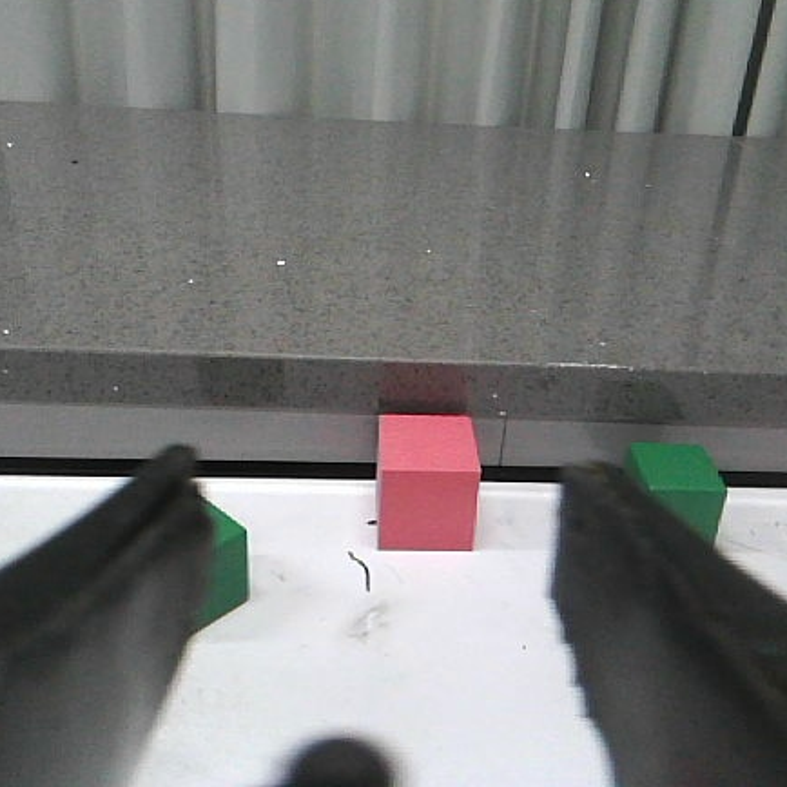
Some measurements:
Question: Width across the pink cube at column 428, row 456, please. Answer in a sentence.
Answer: It measures about 5.9 centimetres.

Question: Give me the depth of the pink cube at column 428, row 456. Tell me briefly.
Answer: Roughly 53.2 centimetres from the viewpoint.

